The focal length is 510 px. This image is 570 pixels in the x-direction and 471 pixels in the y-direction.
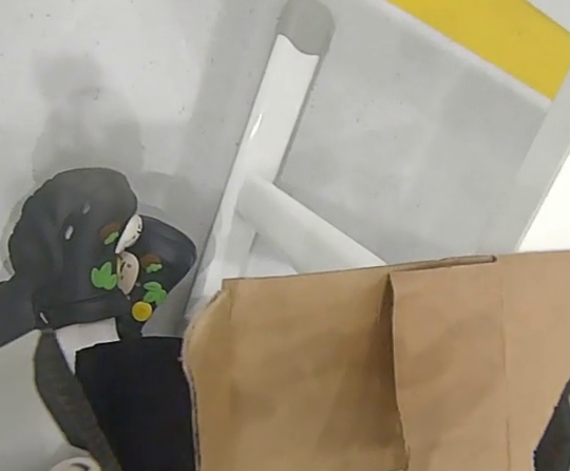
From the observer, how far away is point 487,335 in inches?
5.47

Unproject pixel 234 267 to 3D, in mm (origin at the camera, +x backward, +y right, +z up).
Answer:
(-750, -72, -47)

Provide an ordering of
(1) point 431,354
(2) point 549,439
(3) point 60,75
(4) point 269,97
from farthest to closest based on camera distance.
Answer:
(4) point 269,97 > (3) point 60,75 > (1) point 431,354 > (2) point 549,439

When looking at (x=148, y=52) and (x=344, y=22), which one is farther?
(x=344, y=22)

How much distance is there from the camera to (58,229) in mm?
530

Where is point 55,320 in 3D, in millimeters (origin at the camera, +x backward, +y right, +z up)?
(-541, -241, -88)

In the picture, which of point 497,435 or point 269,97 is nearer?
point 497,435

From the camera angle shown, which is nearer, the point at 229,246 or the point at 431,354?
the point at 431,354

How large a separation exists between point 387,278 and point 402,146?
28.26 inches

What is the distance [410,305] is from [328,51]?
672mm

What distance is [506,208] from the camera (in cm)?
15.6

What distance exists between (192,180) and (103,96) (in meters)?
0.14

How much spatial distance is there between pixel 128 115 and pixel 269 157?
0.610 ft

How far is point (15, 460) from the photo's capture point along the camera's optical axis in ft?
0.29

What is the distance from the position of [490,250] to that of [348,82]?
657 millimetres

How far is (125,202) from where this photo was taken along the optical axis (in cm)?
56.6

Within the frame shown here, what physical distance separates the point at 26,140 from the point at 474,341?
65.7 cm

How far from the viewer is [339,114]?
0.78m

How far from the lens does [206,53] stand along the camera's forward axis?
707 mm

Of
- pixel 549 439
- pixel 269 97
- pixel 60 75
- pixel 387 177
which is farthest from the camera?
pixel 387 177

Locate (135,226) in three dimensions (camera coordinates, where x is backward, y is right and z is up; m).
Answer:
(-0.587, -0.164, 0.008)

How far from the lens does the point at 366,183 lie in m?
0.82

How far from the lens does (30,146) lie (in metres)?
0.67
